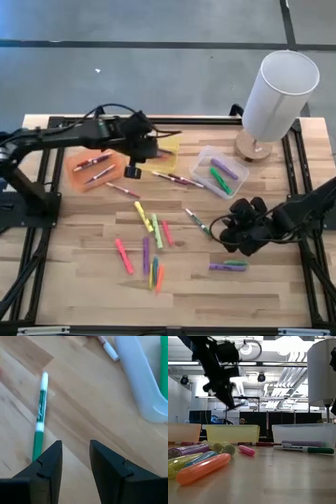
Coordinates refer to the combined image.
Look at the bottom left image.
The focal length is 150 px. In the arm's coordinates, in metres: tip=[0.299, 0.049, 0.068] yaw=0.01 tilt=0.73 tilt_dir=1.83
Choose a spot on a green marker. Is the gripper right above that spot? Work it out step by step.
Green marker: at (167, 368)
Where the gripper would land: (86, 457)
Gap right in the image ≈ 0.107 m
Gap up in the image ≈ 0.105 m
Image right, in the arm's axes = (cos(yaw), sin(yaw)) = (cos(0.01), sin(0.01)) = (1.000, 0.010)
Image up, in the arm's axes = (-sin(yaw), cos(yaw)) = (-0.010, 1.000)
Move = gap right · image right + gap up · image up = 0.107 · (1.000, 0.010) + 0.105 · (-0.010, 1.000) = (0.106, 0.106) m
New position = tip + move = (0.299, 0.049) + (0.106, 0.106) = (0.405, 0.155) m
Distance to move = √(0.106² + 0.106²) = 0.150 m
Lined up (within 0.02 m)? 0.150 ≥ 0.02, so no
